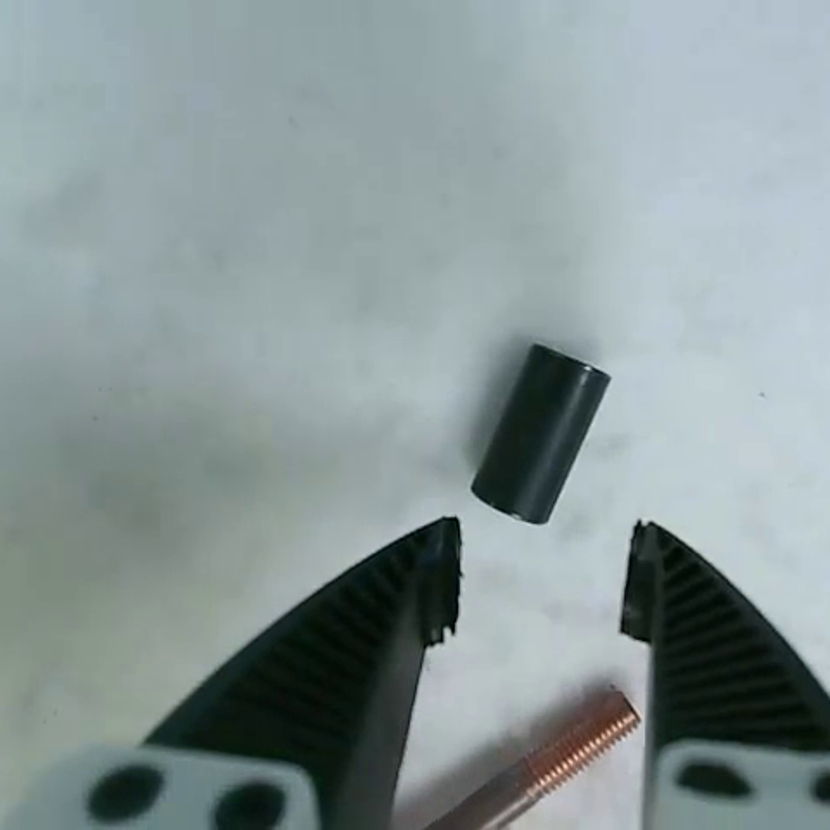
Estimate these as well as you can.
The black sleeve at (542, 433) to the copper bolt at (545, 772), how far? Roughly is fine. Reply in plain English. Looks like 8 centimetres.
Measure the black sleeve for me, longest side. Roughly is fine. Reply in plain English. Maybe 3 centimetres.
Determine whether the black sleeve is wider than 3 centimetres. No.
